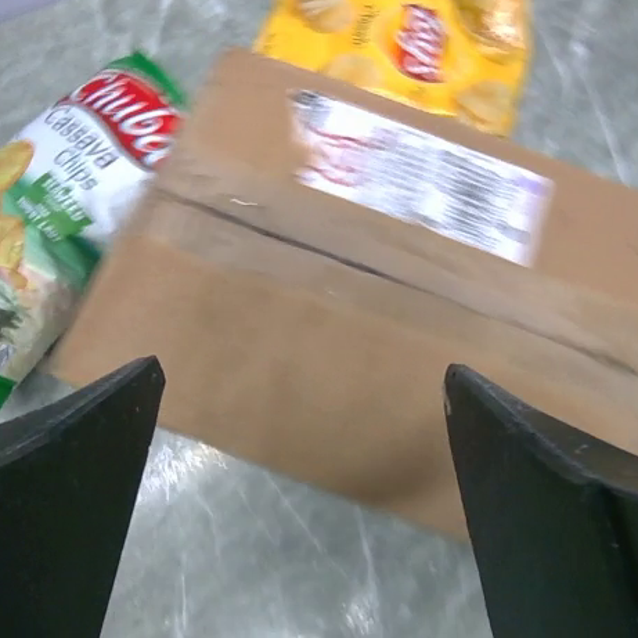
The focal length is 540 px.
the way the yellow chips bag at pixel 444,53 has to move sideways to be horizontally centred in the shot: left.
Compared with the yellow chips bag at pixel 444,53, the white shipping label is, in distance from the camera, closer.
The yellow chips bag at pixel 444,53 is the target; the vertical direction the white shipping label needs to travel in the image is up.
